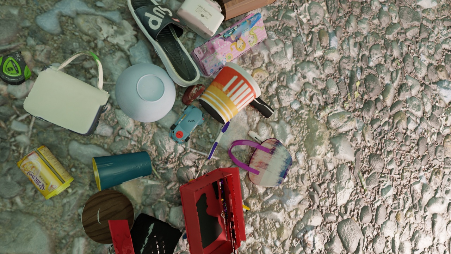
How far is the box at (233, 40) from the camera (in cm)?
88.6
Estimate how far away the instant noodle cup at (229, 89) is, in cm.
84.4
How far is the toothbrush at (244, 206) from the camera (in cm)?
86.3
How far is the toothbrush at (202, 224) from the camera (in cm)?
84.8
